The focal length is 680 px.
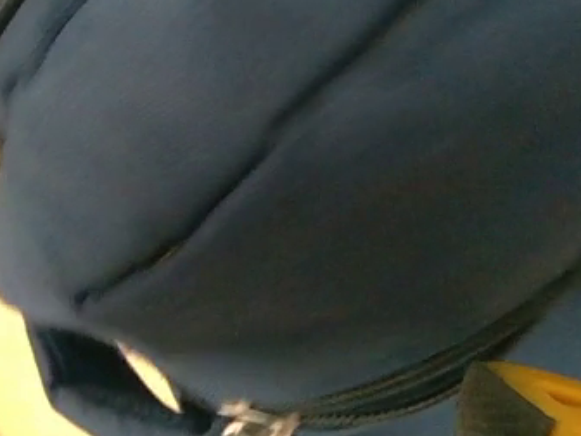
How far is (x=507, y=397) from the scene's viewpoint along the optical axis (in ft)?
0.290

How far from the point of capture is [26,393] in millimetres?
443

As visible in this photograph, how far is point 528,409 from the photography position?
0.084m

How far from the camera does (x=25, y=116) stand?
9.0cm

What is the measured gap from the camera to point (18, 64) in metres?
0.088

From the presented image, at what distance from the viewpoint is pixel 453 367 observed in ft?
0.376

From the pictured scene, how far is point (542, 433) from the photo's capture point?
0.268 feet

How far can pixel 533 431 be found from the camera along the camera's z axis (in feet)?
0.273
